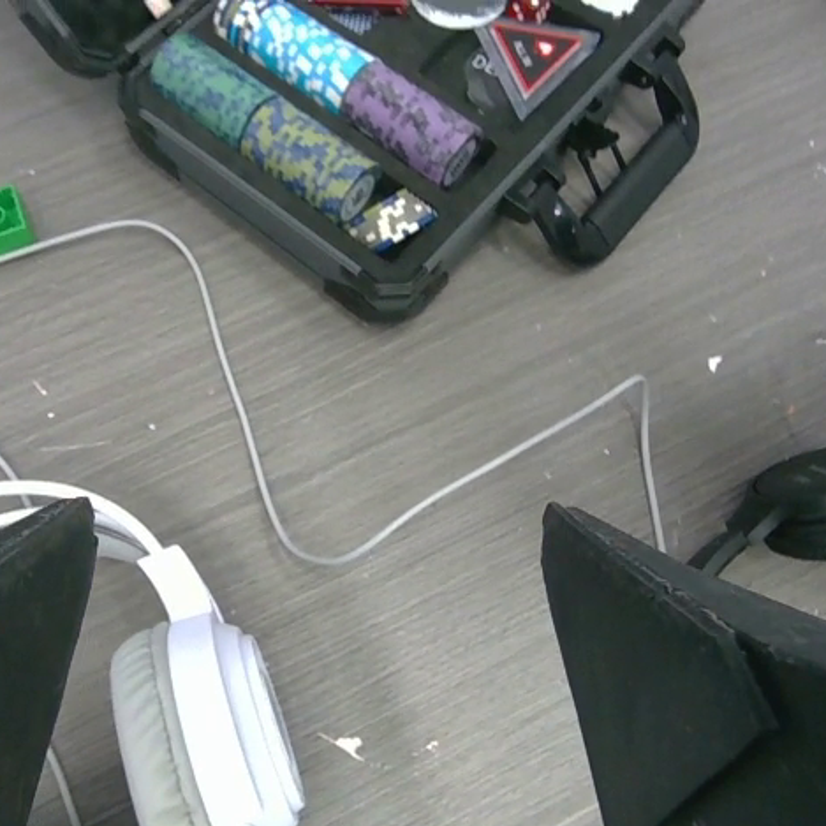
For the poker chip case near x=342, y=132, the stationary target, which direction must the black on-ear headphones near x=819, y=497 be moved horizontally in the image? Left.
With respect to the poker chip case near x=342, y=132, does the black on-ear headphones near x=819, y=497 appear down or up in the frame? Down.
